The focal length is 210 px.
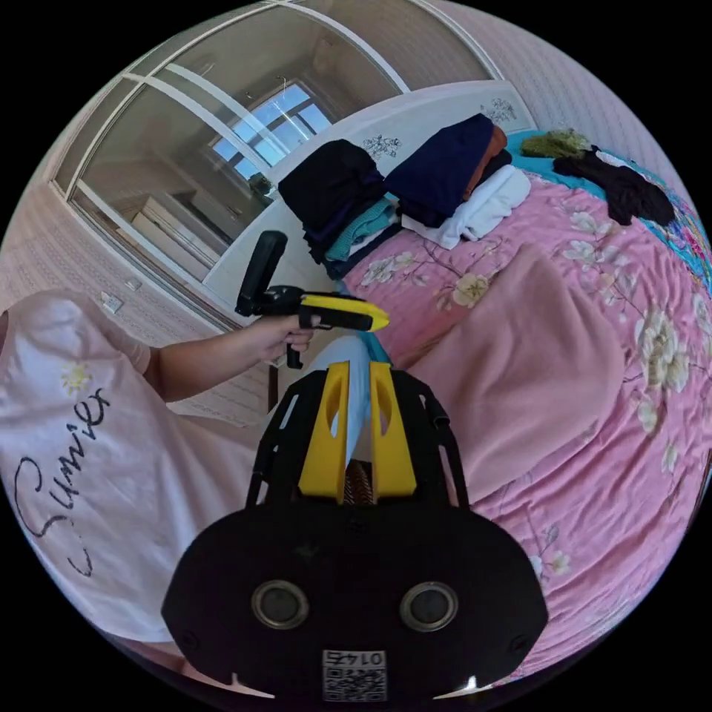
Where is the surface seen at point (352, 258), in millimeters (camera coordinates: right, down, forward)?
(-14, -344, 636)

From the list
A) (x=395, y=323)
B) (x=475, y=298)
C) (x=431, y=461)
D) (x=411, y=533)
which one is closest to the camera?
(x=411, y=533)

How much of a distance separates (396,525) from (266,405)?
145.3 cm

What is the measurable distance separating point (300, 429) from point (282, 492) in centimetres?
2.6

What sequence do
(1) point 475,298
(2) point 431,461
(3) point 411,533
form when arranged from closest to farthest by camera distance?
(3) point 411,533 < (2) point 431,461 < (1) point 475,298

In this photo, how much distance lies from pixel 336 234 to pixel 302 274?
818 mm

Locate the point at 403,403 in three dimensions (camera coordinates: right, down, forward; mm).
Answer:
(21, 18, 88)

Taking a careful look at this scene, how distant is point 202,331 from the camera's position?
1.115 meters

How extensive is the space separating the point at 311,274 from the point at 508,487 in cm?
144.4

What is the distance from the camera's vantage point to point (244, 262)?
3.605 ft

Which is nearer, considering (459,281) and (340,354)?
(459,281)

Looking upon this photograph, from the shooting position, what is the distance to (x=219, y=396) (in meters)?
1.016

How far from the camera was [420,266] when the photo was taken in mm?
470

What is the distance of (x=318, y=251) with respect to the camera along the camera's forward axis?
23.85 inches

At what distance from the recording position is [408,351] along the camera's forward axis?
396mm

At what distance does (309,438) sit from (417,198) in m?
0.568

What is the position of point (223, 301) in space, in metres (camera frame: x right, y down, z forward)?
(-0.915, -0.420, 1.221)

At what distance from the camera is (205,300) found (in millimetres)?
1178

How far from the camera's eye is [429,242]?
48.6cm

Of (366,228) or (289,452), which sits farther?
(366,228)

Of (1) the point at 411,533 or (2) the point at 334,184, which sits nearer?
(1) the point at 411,533

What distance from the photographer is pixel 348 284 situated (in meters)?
0.642

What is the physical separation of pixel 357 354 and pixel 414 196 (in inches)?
16.80
